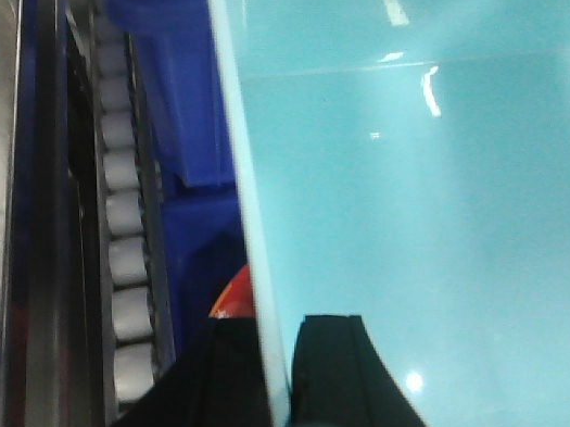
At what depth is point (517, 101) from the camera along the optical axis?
241 millimetres

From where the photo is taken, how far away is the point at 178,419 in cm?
7.6

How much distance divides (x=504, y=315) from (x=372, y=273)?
2.07 inches

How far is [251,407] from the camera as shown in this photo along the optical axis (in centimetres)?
8.4

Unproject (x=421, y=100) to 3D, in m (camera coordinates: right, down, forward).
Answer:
(0.060, -0.050, 0.237)

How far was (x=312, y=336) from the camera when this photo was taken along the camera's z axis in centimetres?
10.0

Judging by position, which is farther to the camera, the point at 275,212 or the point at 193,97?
the point at 193,97

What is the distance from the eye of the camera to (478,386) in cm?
20.3

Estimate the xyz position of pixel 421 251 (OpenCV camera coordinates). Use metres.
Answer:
(0.055, 0.015, 0.217)

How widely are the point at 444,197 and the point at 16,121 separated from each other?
0.32 meters

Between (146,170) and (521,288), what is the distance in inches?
11.04

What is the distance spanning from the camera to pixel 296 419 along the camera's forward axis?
80 millimetres

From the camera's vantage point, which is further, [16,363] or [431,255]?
[16,363]

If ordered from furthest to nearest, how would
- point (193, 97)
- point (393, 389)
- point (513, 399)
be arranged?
point (193, 97) → point (513, 399) → point (393, 389)

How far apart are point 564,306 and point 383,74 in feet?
0.40

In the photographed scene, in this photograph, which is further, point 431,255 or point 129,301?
point 129,301

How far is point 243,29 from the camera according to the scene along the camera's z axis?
20.8 cm

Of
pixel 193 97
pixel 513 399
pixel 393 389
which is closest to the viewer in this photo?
pixel 393 389

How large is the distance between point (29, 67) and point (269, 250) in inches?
12.52

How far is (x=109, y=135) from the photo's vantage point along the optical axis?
413 mm

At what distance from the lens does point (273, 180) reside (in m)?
0.22

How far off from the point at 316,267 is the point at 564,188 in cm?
11.1

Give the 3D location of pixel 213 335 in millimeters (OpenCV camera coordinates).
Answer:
(-13, 23, 101)
